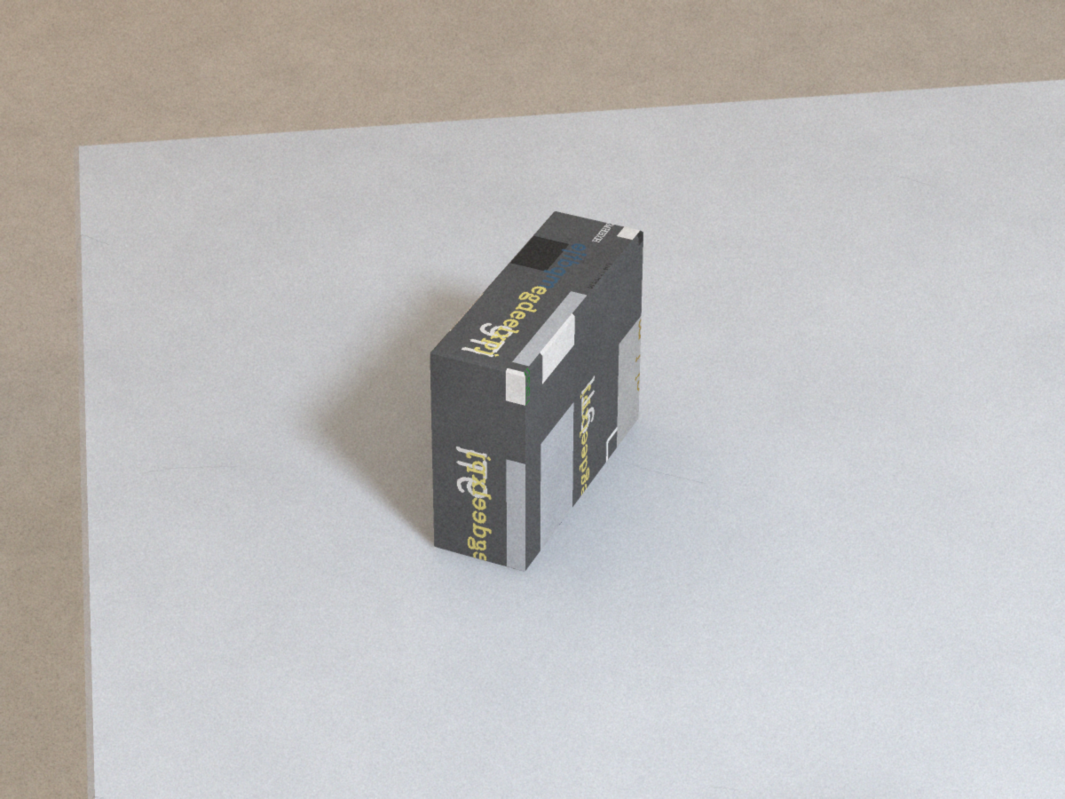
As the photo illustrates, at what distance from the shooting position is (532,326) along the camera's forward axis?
2.605 ft

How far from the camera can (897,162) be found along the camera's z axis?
1.01 meters

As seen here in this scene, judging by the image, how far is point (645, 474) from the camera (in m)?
0.85

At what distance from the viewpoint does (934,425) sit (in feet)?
2.87

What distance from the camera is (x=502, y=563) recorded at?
2.669ft

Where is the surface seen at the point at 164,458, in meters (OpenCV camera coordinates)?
(-0.111, 0.018, 0.859)

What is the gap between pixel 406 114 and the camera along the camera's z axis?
2.69 meters

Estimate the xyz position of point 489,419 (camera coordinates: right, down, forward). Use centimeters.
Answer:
(-1.2, 0.6, 78.8)

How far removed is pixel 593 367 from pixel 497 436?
0.160 feet

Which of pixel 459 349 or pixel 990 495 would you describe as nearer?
pixel 459 349

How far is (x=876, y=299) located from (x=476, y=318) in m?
0.19

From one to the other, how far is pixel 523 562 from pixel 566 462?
3.3cm

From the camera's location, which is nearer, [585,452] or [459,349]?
[459,349]

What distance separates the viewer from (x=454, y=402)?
31.09 inches

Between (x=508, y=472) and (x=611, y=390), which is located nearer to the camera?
(x=508, y=472)

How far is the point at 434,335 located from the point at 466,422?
0.422 ft

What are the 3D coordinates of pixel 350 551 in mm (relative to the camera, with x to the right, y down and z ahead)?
(-53, 44, 821)

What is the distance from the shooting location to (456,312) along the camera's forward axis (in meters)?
0.93

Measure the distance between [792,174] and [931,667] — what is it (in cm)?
27.4

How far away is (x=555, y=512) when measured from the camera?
824 mm

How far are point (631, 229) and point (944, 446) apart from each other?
0.390 feet
